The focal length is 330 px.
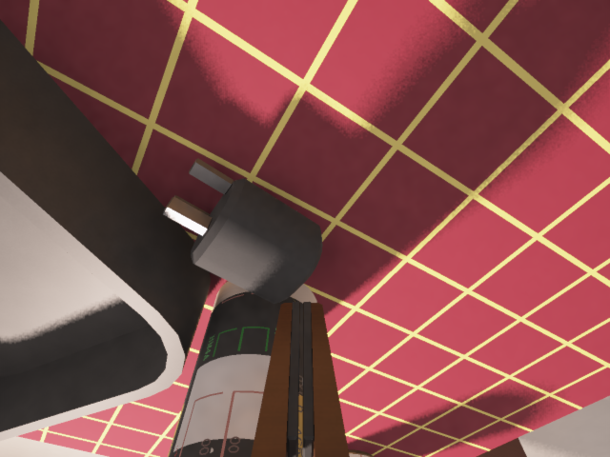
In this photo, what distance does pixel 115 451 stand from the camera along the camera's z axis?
32.0 cm

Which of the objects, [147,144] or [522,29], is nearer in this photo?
[522,29]

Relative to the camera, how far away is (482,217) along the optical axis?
162 mm

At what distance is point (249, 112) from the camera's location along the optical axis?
134 mm

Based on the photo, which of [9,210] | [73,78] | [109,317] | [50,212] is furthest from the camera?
[109,317]

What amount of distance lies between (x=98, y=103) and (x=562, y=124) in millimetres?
187

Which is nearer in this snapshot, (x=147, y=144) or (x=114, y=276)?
(x=114, y=276)

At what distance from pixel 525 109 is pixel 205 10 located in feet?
0.413

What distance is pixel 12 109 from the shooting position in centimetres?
10.8

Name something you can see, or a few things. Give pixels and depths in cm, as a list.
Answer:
- bottle (233,376): 13.3 cm
- charger (250,236): 12.7 cm

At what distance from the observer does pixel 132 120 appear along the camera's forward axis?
5.35 inches

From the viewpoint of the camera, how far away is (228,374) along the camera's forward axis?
0.441 feet

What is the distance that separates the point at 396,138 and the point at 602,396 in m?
0.278

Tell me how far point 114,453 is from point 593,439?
8.011ft

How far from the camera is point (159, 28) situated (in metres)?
0.117

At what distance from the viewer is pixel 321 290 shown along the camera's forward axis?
7.55 inches

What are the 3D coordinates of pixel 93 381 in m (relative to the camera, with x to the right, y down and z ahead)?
(-0.119, 0.087, 0.188)

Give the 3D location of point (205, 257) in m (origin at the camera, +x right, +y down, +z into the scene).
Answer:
(-0.039, 0.011, 0.131)
